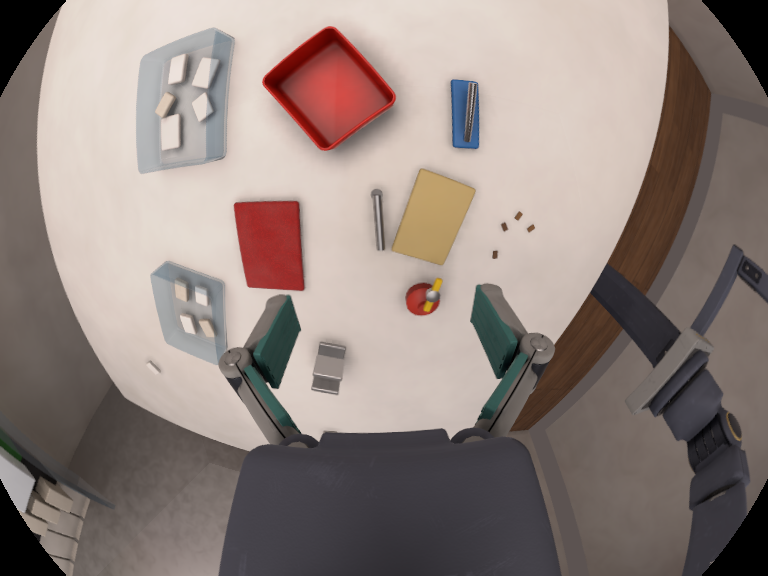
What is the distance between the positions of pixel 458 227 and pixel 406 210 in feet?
0.245

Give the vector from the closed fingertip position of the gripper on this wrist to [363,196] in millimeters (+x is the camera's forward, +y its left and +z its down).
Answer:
(180, 26, -127)

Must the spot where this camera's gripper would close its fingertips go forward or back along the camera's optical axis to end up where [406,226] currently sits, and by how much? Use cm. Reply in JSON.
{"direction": "forward", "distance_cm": 19.5}

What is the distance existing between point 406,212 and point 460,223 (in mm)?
75

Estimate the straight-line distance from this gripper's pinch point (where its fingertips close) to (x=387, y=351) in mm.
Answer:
347

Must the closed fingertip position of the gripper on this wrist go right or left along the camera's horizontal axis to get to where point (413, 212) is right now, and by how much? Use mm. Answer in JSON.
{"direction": "right", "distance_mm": 38}

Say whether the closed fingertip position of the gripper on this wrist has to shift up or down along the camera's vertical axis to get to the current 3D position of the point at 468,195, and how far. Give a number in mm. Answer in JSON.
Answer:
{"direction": "up", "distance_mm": 130}

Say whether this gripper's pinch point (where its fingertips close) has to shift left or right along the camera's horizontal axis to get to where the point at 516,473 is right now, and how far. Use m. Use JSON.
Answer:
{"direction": "right", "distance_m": 0.028}

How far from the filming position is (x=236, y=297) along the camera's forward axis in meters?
0.396

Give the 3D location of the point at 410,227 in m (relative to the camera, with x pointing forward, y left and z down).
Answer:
(0.331, -0.035, -0.079)

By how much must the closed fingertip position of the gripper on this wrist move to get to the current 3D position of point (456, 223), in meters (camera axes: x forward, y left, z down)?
(0.193, -0.097, -0.097)

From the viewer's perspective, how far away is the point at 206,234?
331 mm

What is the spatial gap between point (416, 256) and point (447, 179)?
0.373ft

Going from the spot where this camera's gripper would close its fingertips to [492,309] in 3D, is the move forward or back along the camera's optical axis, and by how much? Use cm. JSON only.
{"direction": "back", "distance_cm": 2.6}

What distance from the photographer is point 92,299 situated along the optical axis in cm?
39.4

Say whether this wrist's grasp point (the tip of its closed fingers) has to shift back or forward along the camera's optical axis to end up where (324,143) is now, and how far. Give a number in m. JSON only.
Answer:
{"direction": "forward", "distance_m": 0.131}

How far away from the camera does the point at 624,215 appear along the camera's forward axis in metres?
0.315

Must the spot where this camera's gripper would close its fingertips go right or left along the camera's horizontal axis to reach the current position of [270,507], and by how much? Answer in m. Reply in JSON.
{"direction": "left", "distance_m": 0.023}

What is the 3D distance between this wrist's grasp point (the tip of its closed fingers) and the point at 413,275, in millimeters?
250

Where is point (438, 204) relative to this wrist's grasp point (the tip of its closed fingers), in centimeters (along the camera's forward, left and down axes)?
(17.9, -7.0, -11.7)
